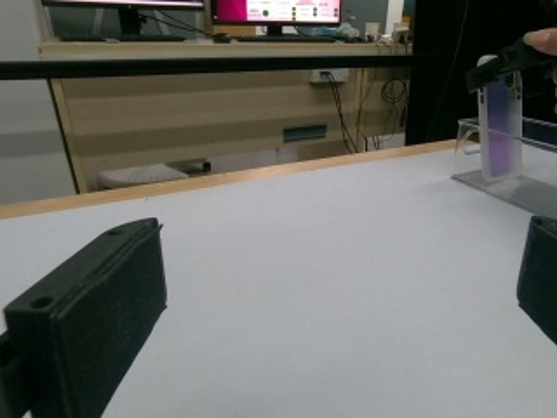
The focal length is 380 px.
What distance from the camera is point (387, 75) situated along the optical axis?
66.17 inches

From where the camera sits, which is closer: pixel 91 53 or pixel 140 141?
pixel 91 53

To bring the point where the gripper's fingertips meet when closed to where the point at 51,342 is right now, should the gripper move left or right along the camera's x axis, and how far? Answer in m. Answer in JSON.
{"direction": "left", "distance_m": 0.051}

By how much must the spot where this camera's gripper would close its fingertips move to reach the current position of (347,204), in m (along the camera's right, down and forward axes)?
(0.059, -0.012, 0.293)

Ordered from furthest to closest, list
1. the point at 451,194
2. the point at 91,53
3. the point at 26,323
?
the point at 91,53 → the point at 451,194 → the point at 26,323

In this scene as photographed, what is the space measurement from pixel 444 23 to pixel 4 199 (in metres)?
1.64

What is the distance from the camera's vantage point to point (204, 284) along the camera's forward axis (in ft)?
0.92

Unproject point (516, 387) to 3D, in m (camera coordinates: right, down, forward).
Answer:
(0.125, 0.094, 0.190)

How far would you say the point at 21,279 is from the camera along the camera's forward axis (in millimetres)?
292

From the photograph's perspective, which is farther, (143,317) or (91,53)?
(91,53)

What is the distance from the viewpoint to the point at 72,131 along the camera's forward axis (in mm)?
1312

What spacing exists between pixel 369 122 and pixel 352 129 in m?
0.10

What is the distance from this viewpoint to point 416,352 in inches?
8.43

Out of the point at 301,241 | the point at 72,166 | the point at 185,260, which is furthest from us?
the point at 72,166

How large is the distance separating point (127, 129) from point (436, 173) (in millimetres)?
1186

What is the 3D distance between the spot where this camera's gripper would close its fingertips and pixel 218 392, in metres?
0.13

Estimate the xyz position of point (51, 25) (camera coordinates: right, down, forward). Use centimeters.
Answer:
(-102.7, -83.3, 176.0)

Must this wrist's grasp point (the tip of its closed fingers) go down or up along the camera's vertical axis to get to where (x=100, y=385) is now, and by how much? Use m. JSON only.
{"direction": "down", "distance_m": 0.025}

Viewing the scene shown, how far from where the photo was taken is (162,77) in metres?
1.35

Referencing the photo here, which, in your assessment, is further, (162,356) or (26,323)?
(162,356)

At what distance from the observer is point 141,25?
6.068 ft

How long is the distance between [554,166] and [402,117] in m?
1.53

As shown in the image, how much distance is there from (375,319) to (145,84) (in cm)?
131.3

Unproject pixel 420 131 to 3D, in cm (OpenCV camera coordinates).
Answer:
(59.6, -32.5, 154.9)

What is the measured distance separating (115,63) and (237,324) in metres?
0.96

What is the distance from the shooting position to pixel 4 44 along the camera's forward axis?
111.3cm

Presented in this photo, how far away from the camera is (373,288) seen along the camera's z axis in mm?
272
